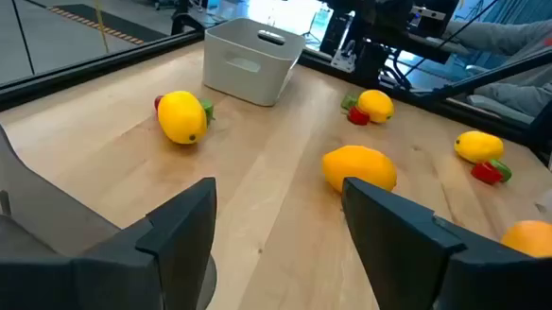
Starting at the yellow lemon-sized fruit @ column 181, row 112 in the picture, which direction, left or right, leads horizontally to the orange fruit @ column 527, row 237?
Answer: Right
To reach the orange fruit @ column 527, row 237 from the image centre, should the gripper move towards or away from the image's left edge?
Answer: Away from
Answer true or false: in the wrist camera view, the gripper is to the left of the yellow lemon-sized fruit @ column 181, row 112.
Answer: False
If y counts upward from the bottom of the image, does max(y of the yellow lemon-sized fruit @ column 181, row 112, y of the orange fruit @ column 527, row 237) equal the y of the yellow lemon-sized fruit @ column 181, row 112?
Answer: Yes
